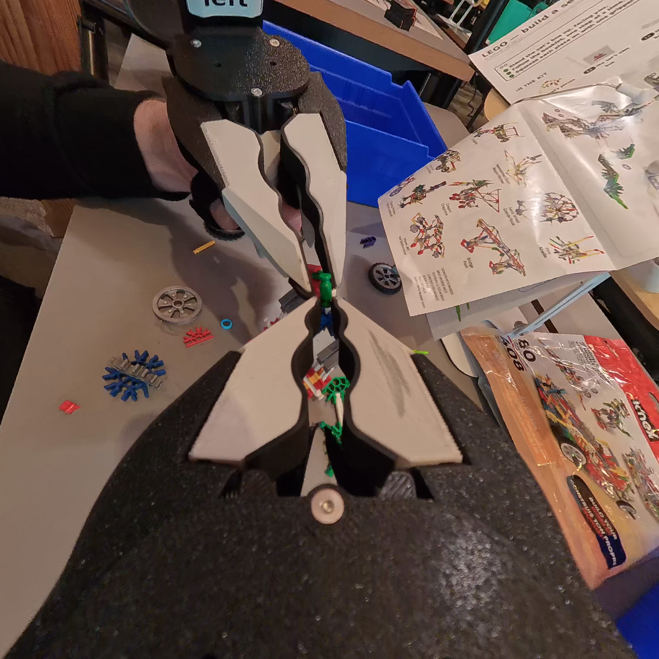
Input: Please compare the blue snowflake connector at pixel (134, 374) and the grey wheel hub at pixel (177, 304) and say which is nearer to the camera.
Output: blue snowflake connector
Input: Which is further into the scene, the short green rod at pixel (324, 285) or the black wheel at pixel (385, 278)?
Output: black wheel
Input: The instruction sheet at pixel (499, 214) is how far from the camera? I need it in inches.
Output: 8.7
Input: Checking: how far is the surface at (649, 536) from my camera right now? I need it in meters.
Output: 0.266
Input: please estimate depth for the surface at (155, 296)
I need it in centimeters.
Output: 24.5
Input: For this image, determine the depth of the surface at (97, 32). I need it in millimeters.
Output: 355
